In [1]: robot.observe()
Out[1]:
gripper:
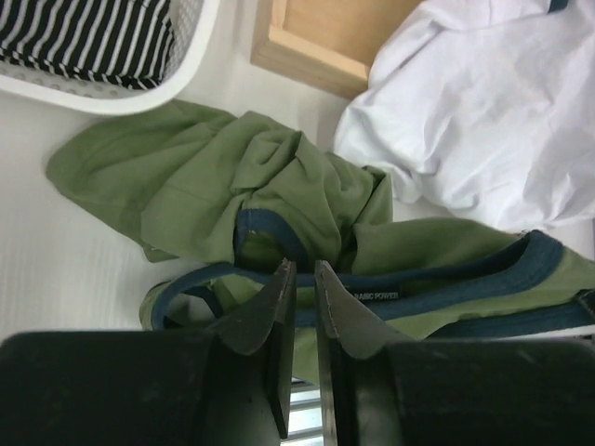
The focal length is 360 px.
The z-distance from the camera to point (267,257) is 12.4 inches.
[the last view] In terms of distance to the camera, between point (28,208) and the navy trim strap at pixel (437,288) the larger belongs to point (28,208).
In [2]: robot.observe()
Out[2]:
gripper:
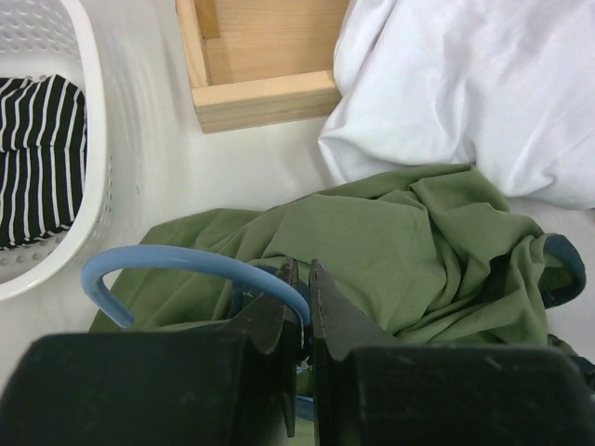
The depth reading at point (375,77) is 10.8 inches.
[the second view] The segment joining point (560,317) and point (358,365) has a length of 15.2 inches.
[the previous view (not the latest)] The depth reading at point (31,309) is 11.1 inches.
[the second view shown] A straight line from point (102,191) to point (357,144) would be 7.0 inches long.
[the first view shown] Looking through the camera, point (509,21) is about 15.7 inches away.
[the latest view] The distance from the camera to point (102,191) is 9.0 inches.
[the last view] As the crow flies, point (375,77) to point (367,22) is 1.9 inches.
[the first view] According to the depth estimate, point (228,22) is 14.7 inches from the camera.
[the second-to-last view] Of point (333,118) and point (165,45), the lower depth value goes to point (165,45).
